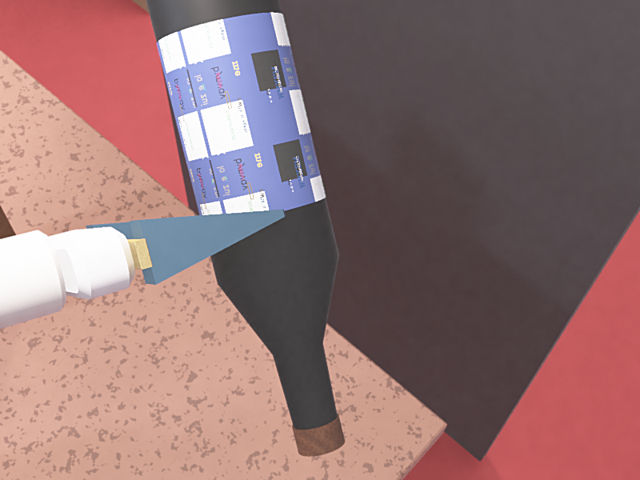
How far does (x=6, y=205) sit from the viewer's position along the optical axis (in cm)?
94.1

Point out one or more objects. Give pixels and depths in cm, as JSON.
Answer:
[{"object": "bottle", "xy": [258, 171], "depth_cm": 48.9}]

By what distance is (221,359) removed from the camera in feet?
2.811

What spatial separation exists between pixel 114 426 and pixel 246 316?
1.171ft

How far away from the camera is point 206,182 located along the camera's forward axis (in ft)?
1.640

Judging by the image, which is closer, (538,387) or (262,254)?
(262,254)

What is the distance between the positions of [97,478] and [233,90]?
0.458 meters

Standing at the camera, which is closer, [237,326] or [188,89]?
[188,89]

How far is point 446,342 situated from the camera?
1.387 metres

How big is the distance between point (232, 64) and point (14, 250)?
15.2 centimetres

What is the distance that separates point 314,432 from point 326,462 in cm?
29.1

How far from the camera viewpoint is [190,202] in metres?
1.803

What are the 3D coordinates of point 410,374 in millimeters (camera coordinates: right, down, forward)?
(163, 241, 1576)

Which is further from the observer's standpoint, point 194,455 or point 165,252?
point 194,455

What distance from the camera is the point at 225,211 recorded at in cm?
49.7

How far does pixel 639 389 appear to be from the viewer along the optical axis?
1700 mm

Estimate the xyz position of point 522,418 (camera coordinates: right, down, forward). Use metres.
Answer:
(0.383, 0.339, 1.663)

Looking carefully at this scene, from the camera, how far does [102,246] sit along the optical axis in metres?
0.431
